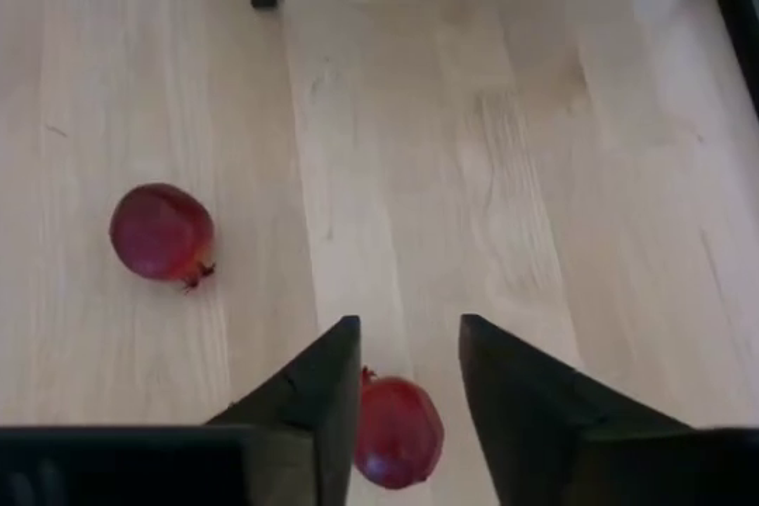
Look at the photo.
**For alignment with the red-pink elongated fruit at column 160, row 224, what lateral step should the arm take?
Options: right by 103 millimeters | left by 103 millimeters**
left by 103 millimeters

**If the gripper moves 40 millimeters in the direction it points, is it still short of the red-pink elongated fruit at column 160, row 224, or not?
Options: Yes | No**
Yes

